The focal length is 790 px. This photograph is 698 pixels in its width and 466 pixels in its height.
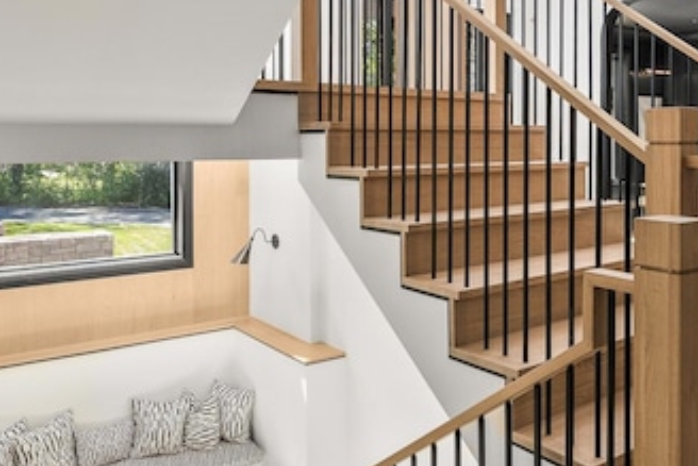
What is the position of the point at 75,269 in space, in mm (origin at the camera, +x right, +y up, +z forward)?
(-1820, -252, 5320)

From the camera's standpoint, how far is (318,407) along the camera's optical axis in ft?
15.9

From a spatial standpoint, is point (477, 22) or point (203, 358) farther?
point (203, 358)

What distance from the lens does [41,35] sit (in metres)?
2.42

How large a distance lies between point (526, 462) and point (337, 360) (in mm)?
2891

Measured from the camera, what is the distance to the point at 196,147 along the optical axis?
11.1 ft

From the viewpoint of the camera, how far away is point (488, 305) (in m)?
2.52

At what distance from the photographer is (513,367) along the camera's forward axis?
7.40 feet

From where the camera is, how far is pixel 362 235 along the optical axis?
2.93 meters

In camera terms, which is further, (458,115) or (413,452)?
(458,115)

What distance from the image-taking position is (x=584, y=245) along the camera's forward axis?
3366 mm

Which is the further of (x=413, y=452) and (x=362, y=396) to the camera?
(x=362, y=396)

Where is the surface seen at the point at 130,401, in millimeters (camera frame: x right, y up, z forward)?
(-1483, -1150, 5326)

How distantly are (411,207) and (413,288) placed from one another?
58 cm

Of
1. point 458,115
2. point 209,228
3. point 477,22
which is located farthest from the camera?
point 209,228

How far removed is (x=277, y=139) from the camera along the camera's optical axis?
11.4 feet

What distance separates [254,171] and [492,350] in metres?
3.76

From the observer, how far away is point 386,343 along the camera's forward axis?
15.4 ft

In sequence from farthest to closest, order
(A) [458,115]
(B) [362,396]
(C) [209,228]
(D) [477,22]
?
(C) [209,228], (B) [362,396], (A) [458,115], (D) [477,22]

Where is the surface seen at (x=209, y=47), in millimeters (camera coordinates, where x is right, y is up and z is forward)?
(-463, 610, 2723)

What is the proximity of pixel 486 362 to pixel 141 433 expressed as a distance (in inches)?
136

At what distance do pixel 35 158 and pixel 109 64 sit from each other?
0.67 meters

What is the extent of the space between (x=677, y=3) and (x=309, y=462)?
5119mm
